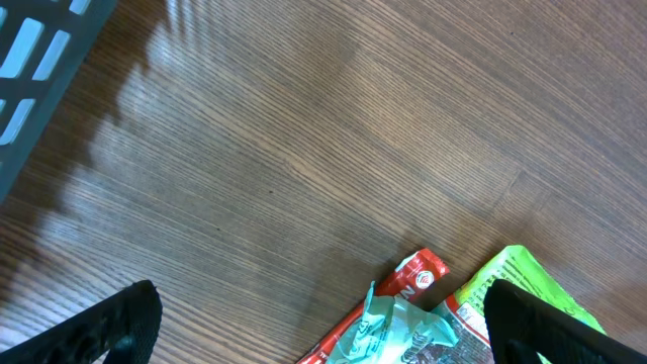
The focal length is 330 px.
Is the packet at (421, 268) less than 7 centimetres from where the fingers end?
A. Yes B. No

B

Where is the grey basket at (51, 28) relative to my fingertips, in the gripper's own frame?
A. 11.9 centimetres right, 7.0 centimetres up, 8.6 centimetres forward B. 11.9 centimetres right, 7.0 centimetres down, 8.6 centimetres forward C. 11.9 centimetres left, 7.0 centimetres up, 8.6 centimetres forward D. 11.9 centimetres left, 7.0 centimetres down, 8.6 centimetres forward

C

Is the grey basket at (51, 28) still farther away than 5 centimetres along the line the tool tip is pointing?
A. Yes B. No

A

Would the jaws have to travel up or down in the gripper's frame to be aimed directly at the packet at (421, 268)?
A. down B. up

A

